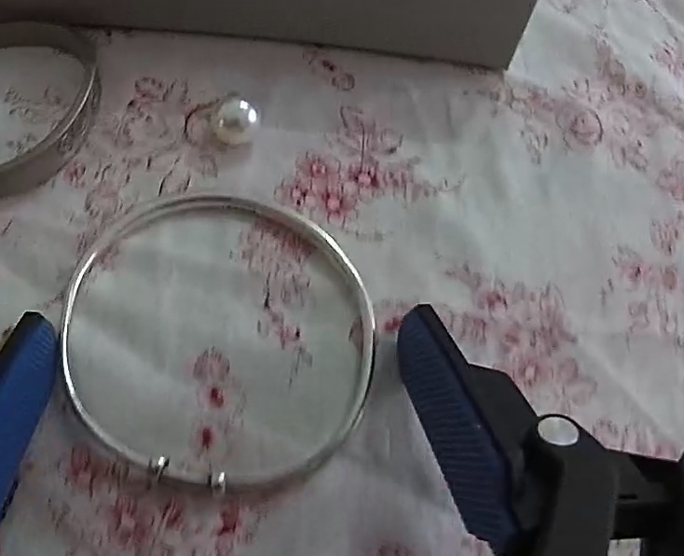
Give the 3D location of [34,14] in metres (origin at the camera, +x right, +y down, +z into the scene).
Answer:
(-0.095, -0.081, 0.147)

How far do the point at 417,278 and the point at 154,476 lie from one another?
0.073 metres

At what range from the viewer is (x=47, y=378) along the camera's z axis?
0.336ft

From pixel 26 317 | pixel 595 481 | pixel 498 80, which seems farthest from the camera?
pixel 498 80

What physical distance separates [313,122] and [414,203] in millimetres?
35

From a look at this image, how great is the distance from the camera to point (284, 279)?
13.0 centimetres

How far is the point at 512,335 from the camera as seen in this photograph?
0.133m

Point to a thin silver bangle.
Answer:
(215,348)

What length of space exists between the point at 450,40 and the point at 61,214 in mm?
120

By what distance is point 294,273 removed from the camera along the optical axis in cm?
13.1

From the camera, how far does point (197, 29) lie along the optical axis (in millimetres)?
155

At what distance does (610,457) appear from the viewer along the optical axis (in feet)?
0.256

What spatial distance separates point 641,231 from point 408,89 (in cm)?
8.2

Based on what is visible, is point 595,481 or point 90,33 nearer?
point 595,481

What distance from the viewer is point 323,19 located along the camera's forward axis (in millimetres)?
152

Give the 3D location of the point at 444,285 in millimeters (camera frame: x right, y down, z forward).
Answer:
(24, 2, 136)

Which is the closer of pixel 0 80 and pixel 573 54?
pixel 0 80

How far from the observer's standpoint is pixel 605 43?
0.187 meters

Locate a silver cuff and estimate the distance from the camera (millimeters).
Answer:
(8, 121), 136 millimeters
